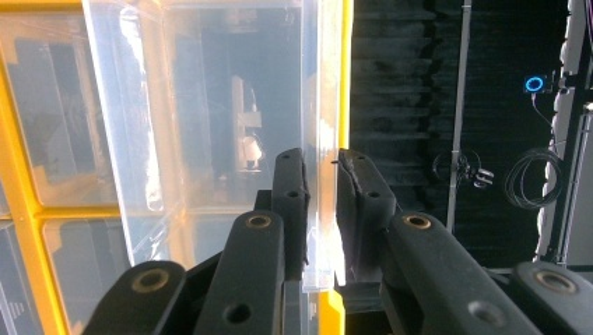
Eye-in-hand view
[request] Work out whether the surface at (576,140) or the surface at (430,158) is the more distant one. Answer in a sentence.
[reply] I'd go with the surface at (430,158).
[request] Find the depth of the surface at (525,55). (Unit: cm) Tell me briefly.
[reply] Around 196 centimeters.
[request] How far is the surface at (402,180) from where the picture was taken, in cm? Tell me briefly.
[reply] 202 centimeters, roughly.
